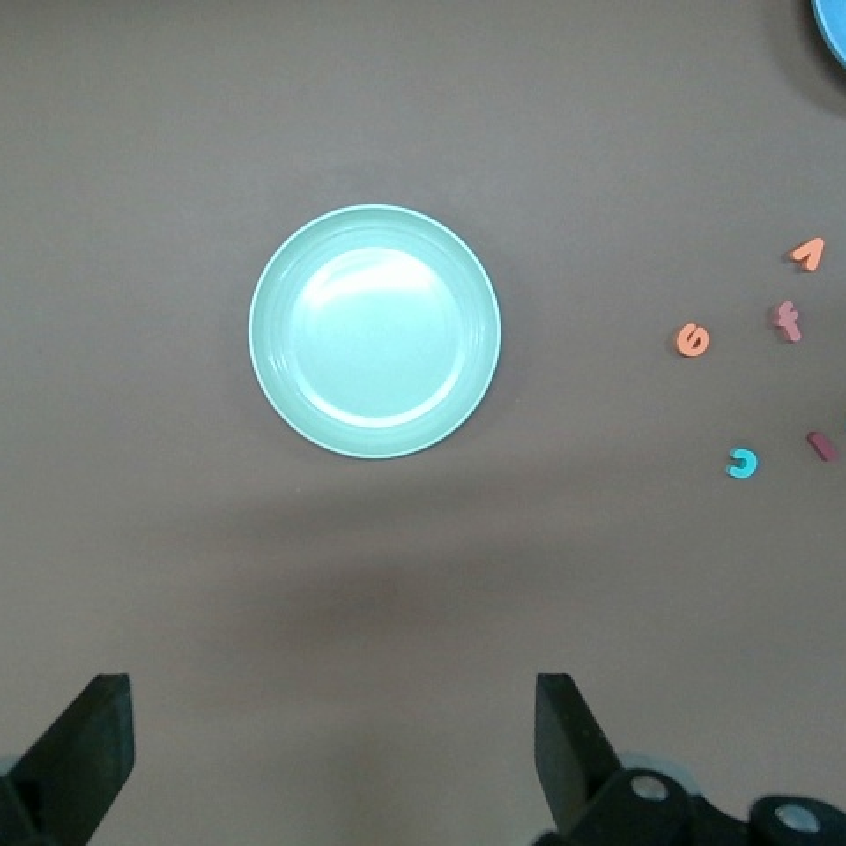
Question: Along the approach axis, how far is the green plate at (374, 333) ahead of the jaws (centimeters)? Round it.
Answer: ~40 cm

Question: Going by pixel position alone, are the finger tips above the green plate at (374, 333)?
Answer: no

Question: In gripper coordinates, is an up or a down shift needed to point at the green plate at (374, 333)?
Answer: up

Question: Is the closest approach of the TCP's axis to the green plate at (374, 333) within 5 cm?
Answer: no

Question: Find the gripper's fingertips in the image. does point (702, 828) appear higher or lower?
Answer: lower

